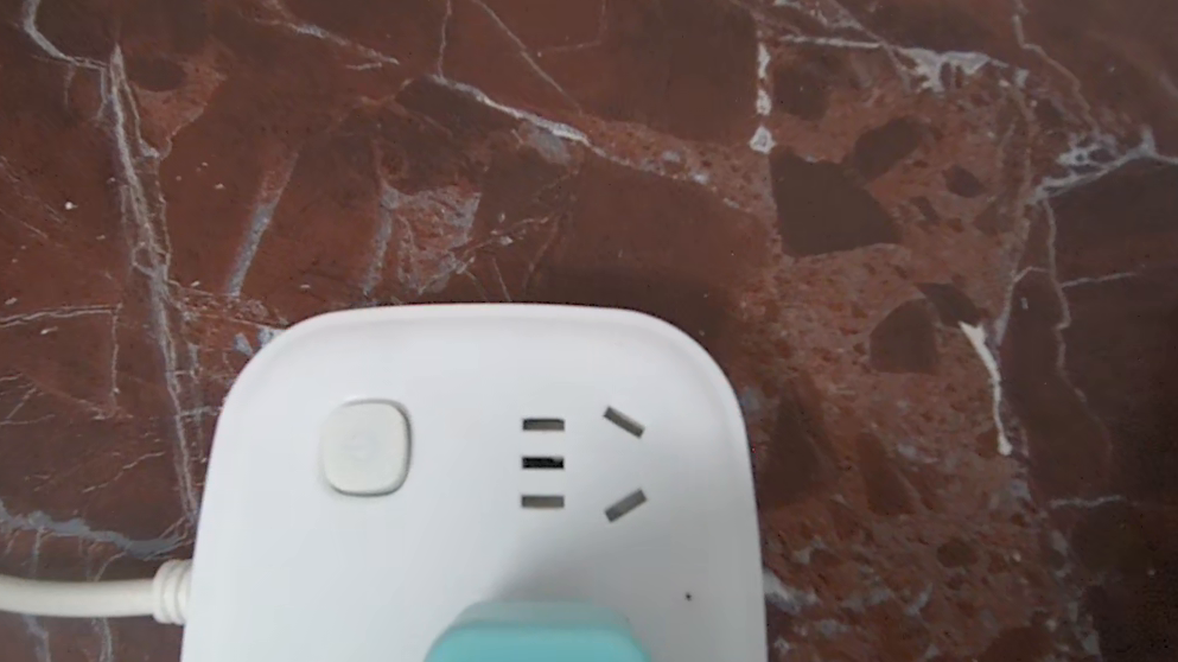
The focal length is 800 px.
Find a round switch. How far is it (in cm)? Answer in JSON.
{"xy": [362, 435], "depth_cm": 14.3}
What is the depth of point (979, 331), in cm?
17.3
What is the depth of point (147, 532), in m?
0.173
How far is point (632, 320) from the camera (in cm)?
14.8
